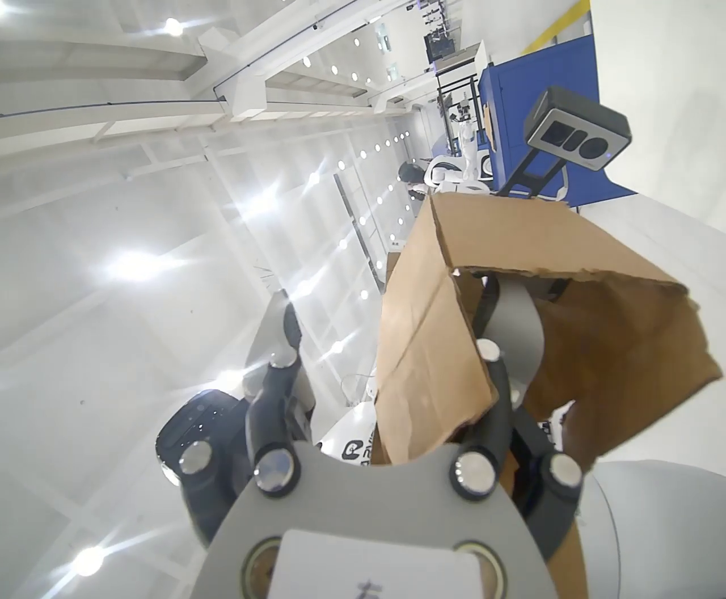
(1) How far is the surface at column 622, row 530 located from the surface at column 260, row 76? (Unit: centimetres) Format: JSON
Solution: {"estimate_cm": 508.3}
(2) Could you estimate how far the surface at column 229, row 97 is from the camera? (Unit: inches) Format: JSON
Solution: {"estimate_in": 146.3}
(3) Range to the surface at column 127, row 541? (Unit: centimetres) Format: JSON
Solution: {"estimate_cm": 228.7}
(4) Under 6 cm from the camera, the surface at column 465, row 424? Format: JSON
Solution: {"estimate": false}
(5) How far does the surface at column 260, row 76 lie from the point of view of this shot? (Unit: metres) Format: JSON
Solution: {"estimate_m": 3.682}
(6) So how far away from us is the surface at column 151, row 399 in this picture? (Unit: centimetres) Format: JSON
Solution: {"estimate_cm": 276.0}
